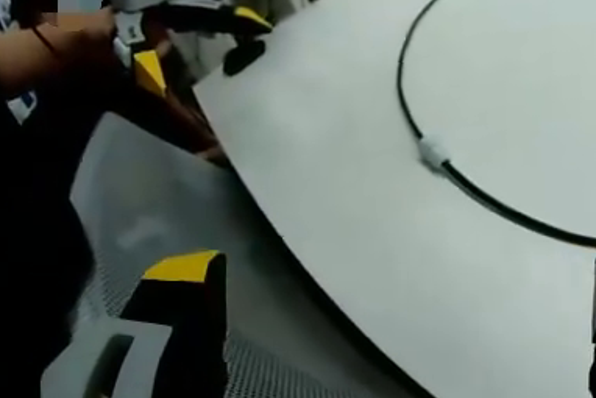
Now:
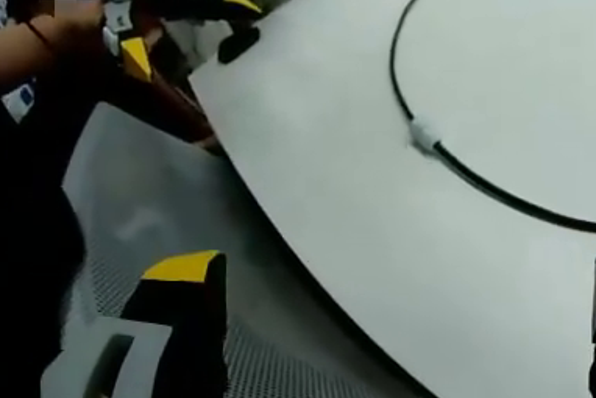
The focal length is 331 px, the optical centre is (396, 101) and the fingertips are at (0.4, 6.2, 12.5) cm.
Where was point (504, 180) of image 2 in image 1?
[510, 197]
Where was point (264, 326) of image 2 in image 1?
[268, 334]
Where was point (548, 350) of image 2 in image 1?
[549, 358]
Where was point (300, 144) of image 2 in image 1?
[307, 158]
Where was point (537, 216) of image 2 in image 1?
[543, 232]
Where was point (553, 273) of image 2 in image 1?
[555, 286]
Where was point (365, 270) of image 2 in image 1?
[371, 282]
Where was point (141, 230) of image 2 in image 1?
[144, 238]
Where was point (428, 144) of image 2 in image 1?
[436, 162]
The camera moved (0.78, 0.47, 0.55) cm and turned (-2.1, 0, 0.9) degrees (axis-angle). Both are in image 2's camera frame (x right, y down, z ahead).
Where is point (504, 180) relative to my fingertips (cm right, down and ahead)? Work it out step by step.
In image 1: (510, 197)
Lens distortion: small
Without the rotation = (510, 197) rotated by (2.1, 0, -0.9) degrees = (510, 182)
Parallax in x = 510 - 504 = 6 px, too small to triangulate
Depth: about 24.7 cm
Right of the camera: about 8.5 cm
Down from the camera: about 6.3 cm
Offset = (right, down, depth) - fingertips = (8.5, 6.3, 24.7) - (0.4, 6.2, 12.5) = (8.1, 0.1, 12.2) cm
Between the fingers? no
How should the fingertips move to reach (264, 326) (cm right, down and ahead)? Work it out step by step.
In image 1: (268, 334)
Lens distortion: too large to triangulate
Depth: about 19.3 cm
Right of the camera: about -10.0 cm
Down from the camera: about 17.1 cm
Offset = (right, down, depth) - fingertips = (-10.0, 17.1, 19.3) - (0.4, 6.2, 12.5) = (-10.4, 10.9, 6.8) cm
Between the fingers? no
